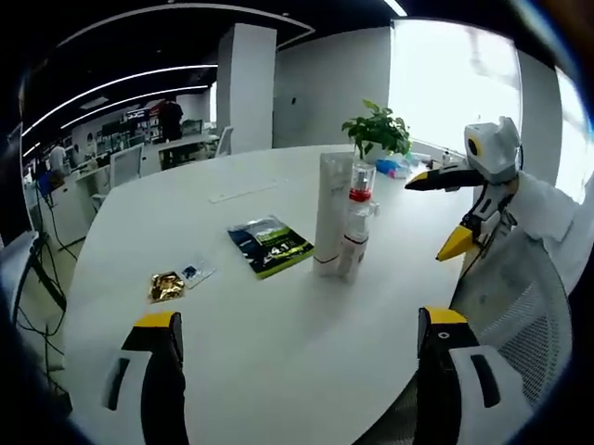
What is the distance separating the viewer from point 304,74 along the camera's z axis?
109.63 inches

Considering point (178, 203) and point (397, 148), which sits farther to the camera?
point (397, 148)

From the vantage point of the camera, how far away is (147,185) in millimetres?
652

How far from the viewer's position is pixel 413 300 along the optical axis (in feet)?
0.836

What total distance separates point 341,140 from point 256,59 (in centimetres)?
191.1

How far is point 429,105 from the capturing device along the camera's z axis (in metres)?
1.695

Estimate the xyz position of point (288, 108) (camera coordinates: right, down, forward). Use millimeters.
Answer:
(-238, -2214, 3341)

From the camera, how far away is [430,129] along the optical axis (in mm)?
1821

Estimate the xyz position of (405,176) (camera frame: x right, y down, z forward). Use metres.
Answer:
(0.505, -0.222, 0.838)

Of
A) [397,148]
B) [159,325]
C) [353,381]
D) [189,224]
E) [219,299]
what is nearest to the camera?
[159,325]

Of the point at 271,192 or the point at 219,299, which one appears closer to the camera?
the point at 219,299

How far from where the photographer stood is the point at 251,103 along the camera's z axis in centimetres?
258.3

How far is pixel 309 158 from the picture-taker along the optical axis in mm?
1014

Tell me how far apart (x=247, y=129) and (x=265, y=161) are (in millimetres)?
2296

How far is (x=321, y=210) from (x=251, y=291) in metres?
0.154

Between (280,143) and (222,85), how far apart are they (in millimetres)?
1739

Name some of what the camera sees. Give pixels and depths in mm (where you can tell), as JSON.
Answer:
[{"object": "red collar", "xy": [359, 198], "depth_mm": 267}, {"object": "grey mesh chair", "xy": [521, 315]}, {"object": "big white table", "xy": [278, 372], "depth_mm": 170}, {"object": "little clear sachet", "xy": [197, 273]}, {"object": "potted plant", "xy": [376, 134], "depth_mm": 899}, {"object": "small white pump bottle", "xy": [353, 250], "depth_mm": 255}]

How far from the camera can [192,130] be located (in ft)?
10.175
